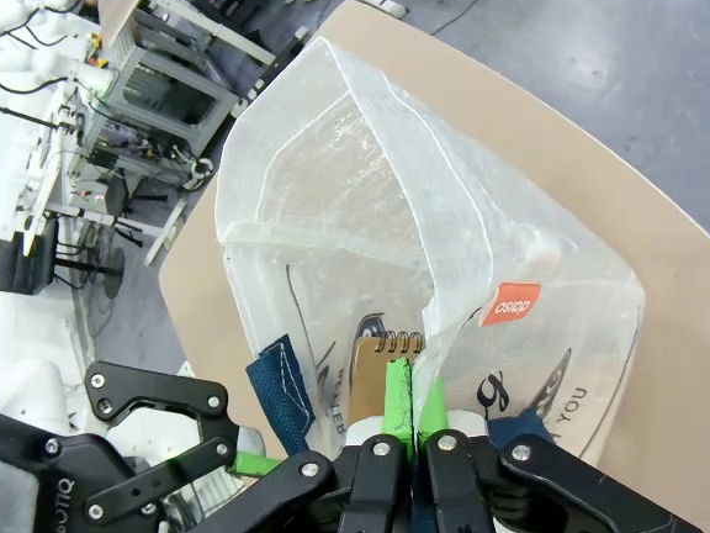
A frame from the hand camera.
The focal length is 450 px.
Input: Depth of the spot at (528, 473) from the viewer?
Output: The depth is 8.7 cm.
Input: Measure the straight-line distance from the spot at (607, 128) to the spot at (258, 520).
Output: I'd say 141.6 cm.
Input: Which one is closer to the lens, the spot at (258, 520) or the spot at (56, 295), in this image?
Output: The spot at (258, 520) is closer.
